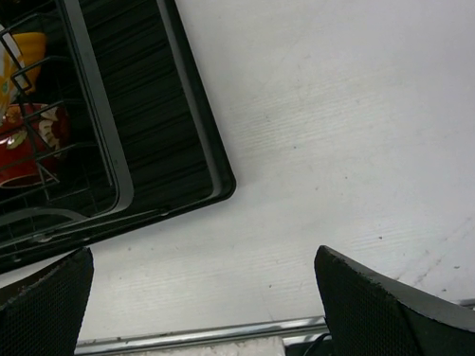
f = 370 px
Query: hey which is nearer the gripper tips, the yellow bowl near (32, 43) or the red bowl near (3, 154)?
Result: the red bowl
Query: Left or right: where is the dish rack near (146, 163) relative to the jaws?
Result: left
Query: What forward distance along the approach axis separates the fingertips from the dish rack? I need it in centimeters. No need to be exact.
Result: 24 centimetres
